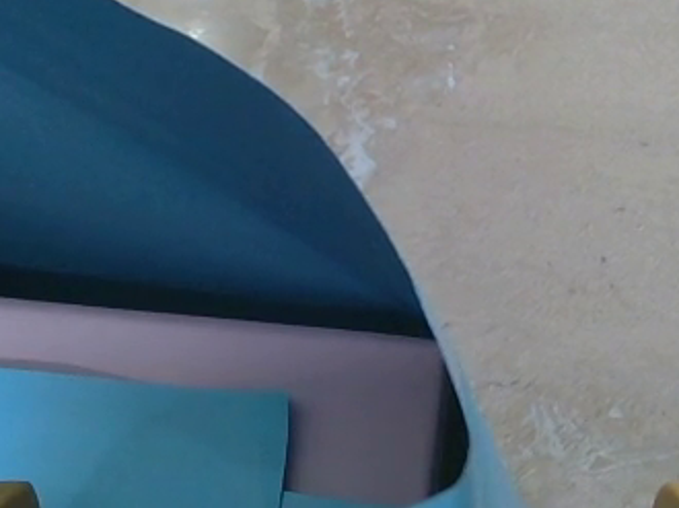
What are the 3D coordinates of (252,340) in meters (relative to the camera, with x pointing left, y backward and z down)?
(0.011, -0.100, 0.011)

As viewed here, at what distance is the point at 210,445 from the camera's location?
96 millimetres

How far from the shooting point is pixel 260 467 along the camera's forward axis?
0.093 m

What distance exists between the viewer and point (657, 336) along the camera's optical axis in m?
0.230

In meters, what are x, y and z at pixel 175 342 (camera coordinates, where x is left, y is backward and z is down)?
(0.020, -0.102, 0.011)

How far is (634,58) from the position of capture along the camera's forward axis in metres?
0.260

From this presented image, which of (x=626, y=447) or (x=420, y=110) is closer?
(x=626, y=447)

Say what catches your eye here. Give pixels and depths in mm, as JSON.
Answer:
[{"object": "pink strip", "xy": [202, 363], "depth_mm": 100}]

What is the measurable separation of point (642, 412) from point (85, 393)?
0.171m

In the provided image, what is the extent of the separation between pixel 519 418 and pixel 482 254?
0.051 meters

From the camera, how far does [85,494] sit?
9.7 centimetres

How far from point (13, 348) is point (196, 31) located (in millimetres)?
227

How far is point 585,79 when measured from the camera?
0.860 feet

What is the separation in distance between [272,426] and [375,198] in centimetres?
17.8

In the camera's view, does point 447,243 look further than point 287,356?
Yes

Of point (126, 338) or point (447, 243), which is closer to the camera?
point (126, 338)

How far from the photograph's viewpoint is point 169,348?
0.332 ft

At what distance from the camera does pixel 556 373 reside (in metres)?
0.234
